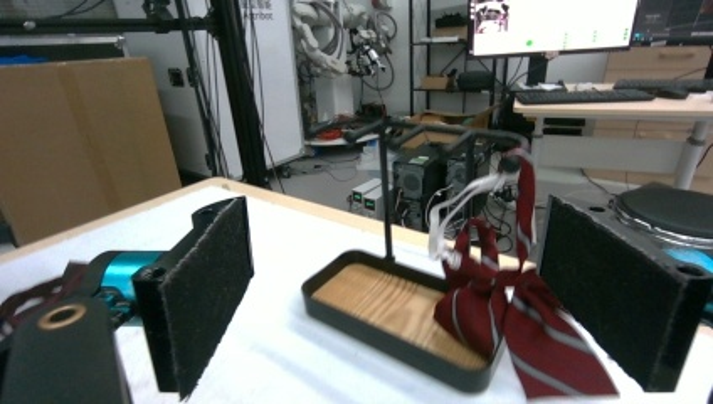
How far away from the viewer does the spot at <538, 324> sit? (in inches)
10.6 in
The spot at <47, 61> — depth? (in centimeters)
167.0 cm
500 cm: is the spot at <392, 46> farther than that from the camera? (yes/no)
no
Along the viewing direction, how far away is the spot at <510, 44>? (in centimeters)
151.6 cm
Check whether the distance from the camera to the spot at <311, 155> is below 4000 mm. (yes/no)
yes
